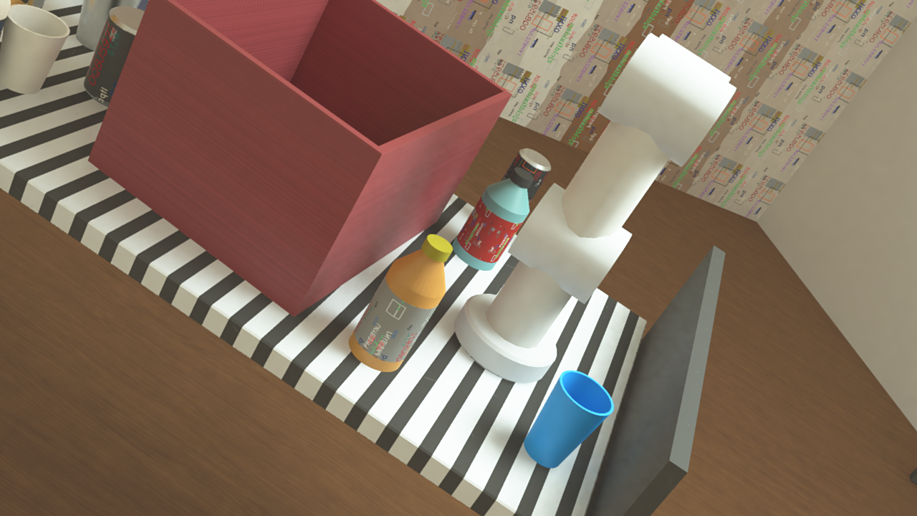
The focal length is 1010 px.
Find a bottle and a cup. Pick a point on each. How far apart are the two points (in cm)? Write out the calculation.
Bottle: at (401, 307), depth ~ 105.4 cm
Cup: at (29, 48), depth ~ 114.6 cm
Offset across the image ~ 51.6 cm
Depth offset = 114.6 - 105.4 = 9.2 cm
Straight-line distance = sqrt(offset across the image**2 + depth offset**2) = sqrt(51.6**2 + 9.2**2) = 52.4 cm
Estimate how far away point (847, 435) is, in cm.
359.7
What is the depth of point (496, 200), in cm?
135.2
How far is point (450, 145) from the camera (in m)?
1.232
